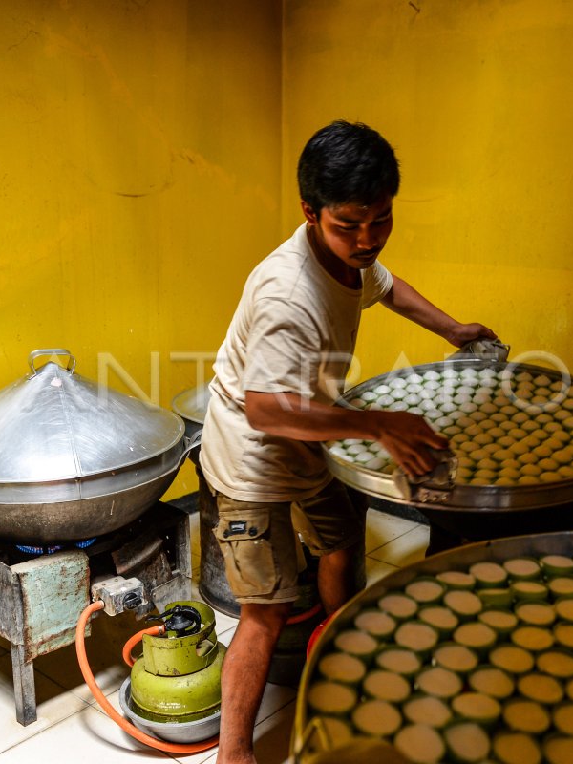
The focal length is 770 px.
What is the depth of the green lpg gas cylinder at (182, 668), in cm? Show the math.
Edges: (176, 601), (176, 721)
Physical size ≈ 34.8 cm
Size in the image = 721 - 601 = 120 px
Depth = focal length × physical size / size in the image = 770 × 34.8 / 120 = 223.3 cm
